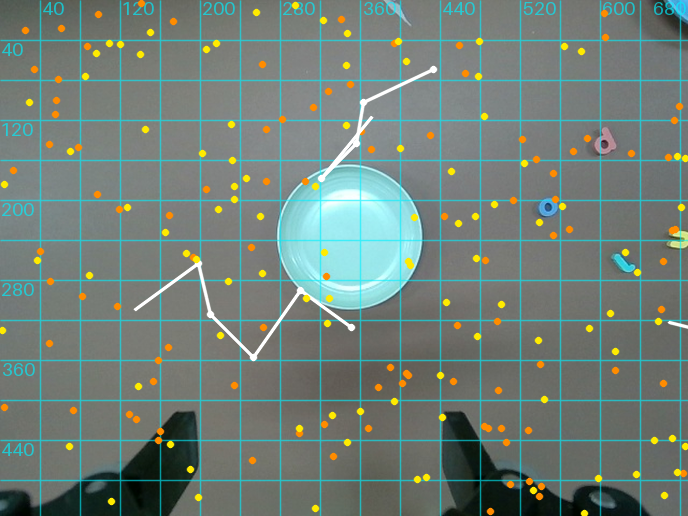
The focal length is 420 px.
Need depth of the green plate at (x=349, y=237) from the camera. Around 23.0 inches.
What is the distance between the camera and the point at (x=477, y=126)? Maybe 22.0 inches.
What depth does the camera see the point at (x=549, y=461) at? It's 24.0 inches away.
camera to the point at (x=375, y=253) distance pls Depth: 23.0 inches.
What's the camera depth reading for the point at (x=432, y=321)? Close to 23.5 inches.
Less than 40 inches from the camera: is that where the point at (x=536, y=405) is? yep
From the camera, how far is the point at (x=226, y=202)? Approximately 23.5 inches.
